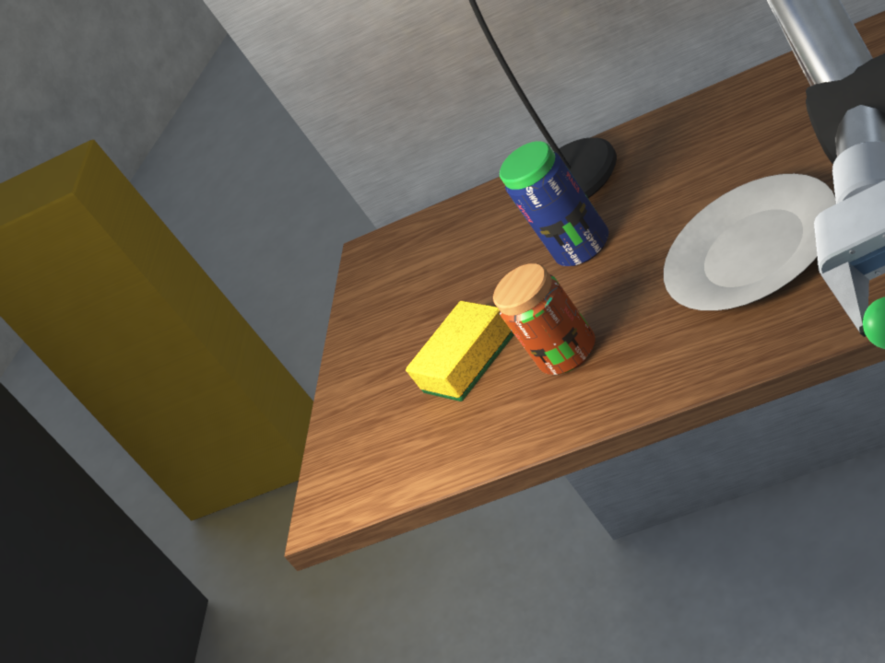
Prompt: What's the camera's distance to the plate at column 747, row 242 (feet)?
Response: 7.1

Prompt: From the plate at column 747, row 242, how far is point column 499, row 158 (feet)?
Response: 1.9

Prompt: Along the viewing direction, how far away is point column 875, row 149 (feet)?
Response: 6.0

Prompt: From this vantage point, how far off is the jar at column 553, row 203 (feet)?
Response: 7.4

Prompt: 6 ft — is point column 499, row 158 closer than that to the camera? Reply YES or NO.
Response: NO

